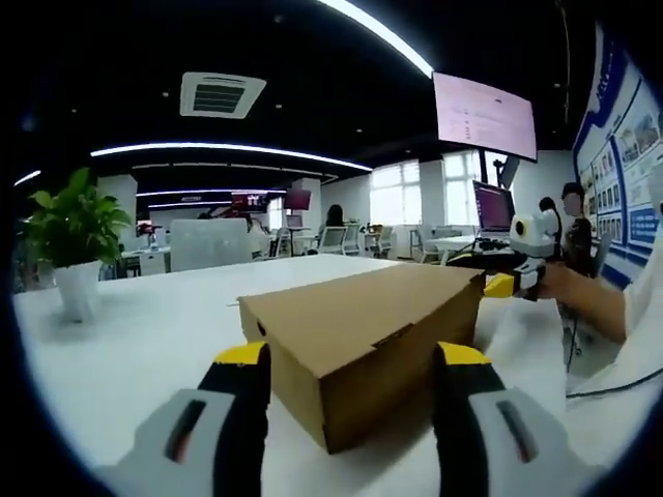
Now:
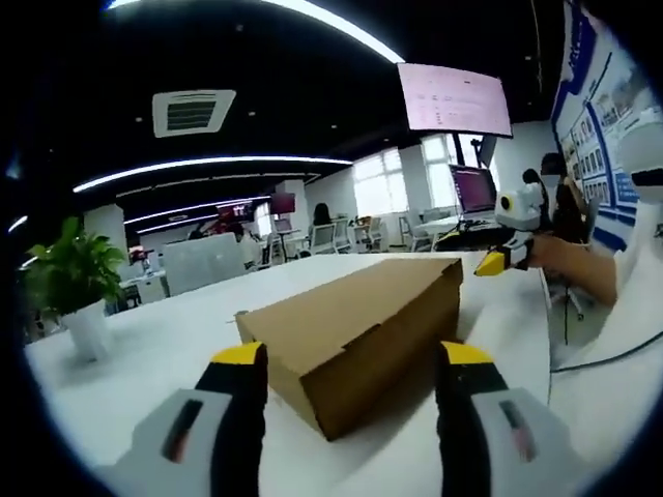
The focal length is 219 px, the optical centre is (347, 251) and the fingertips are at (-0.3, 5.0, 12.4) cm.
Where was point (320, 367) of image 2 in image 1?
[336, 372]
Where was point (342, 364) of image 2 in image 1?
[356, 369]
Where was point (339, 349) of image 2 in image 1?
[366, 348]
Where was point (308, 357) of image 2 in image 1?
[322, 358]
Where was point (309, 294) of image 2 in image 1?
[322, 286]
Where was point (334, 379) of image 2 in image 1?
[346, 383]
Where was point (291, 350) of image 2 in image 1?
[301, 346]
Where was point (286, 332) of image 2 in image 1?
[294, 325]
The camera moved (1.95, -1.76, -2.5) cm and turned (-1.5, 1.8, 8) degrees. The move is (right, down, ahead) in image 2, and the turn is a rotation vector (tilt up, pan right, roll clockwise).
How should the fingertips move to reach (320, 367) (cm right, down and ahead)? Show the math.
In image 1: (336, 372)
Lens distortion: too large to triangulate
Estimated depth ~ 13.1 cm
Right of the camera ~ -1.8 cm
Down from the camera ~ 7.8 cm
From the fingertips = (right, down, depth) - fingertips = (-1.8, 7.8, 13.1) - (-0.3, 5.0, 12.4) = (-1.5, 2.8, 0.7) cm
Would closing now pinch that exact spot? no
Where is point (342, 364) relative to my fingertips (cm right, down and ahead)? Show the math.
In image 1: (356, 369)
Lens distortion: too large to triangulate
Estimated depth ~ 14.6 cm
Right of the camera ~ -0.4 cm
Down from the camera ~ 8.4 cm
From the fingertips = (right, down, depth) - fingertips = (-0.4, 8.4, 14.6) - (-0.3, 5.0, 12.4) = (-0.1, 3.4, 2.2) cm
Would closing now pinch that exact spot? no
